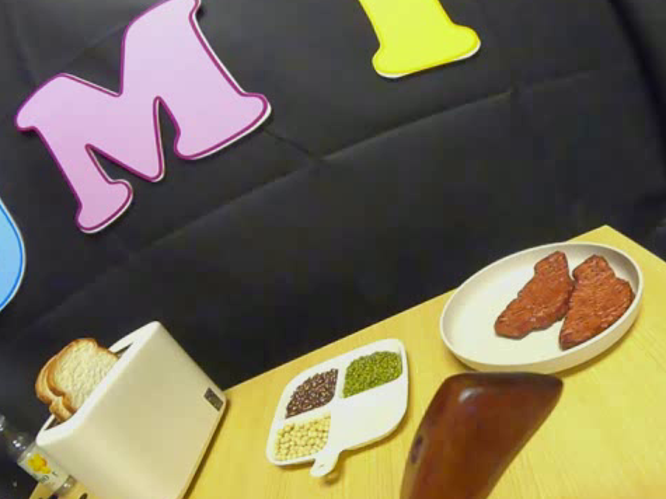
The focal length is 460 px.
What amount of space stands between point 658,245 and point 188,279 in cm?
78.2

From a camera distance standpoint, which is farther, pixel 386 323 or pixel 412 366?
pixel 386 323

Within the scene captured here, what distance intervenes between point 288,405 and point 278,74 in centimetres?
48.3

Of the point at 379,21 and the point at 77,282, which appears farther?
the point at 77,282

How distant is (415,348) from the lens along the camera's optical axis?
451 millimetres

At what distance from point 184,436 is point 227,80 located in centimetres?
52.1

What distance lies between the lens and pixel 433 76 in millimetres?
579

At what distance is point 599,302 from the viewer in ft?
1.08

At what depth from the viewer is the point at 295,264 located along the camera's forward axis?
0.66 metres

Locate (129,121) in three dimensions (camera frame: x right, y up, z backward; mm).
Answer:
(-304, 229, -600)

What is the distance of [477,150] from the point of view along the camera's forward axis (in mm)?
606

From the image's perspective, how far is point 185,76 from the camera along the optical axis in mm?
582

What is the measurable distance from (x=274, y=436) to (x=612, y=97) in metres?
0.71

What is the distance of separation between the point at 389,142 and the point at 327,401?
39.3 cm

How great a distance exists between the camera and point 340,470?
332 mm

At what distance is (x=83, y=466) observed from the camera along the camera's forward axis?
1.234 feet

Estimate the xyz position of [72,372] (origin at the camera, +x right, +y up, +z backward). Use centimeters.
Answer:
(-28.7, -13.0, -41.1)

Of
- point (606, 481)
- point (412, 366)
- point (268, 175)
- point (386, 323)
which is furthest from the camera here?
point (268, 175)

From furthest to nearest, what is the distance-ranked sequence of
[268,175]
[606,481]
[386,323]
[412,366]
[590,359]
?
1. [268,175]
2. [386,323]
3. [412,366]
4. [590,359]
5. [606,481]

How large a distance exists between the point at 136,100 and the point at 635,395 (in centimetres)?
71.2

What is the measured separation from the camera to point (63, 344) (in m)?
0.70

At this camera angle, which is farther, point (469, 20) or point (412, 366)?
point (469, 20)

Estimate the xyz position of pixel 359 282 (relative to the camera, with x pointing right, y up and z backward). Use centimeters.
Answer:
(3.9, -5.5, -66.2)
